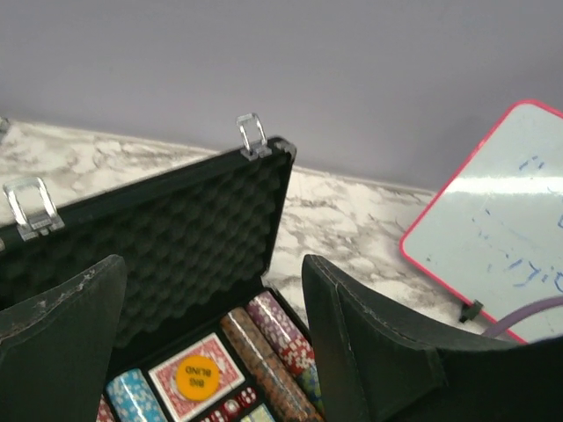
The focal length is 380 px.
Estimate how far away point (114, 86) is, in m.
0.617
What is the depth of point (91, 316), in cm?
10.9
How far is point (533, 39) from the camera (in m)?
0.542
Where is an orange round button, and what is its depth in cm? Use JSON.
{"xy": [198, 373], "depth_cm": 42.3}
